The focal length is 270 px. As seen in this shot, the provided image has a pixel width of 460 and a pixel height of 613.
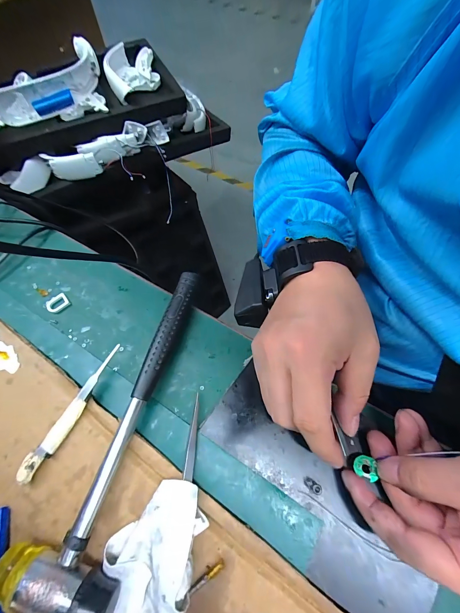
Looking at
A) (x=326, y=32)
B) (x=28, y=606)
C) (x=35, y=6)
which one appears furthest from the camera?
(x=35, y=6)

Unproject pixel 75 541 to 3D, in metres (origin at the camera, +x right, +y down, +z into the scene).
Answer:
(-0.100, 0.152, 0.175)

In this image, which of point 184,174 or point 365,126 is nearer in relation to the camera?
point 365,126

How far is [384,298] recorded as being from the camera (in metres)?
0.280

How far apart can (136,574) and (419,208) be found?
0.325m

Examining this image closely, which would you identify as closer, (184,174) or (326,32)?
(326,32)

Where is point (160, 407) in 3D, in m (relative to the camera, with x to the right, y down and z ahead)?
(-0.061, 0.089, 0.239)

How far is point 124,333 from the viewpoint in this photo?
27.1 centimetres

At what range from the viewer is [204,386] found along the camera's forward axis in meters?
0.247

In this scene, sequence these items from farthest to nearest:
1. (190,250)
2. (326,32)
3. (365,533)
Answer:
(190,250) > (326,32) > (365,533)

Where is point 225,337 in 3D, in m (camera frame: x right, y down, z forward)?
(-0.004, 0.030, 0.267)

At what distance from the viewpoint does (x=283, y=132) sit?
0.941 ft

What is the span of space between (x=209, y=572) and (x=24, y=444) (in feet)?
0.557

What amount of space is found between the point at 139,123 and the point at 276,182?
0.361 meters

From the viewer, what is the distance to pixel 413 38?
0.499 feet

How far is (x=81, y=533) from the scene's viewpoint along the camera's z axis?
6.98 inches

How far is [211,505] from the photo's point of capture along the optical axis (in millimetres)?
196

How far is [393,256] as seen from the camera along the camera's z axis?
26.6 centimetres

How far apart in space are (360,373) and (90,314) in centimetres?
25.5

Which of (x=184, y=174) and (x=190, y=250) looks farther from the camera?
(x=184, y=174)

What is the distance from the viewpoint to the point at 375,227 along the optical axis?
28.7cm

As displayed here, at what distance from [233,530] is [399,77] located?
0.317 metres

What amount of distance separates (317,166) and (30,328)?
0.332 m
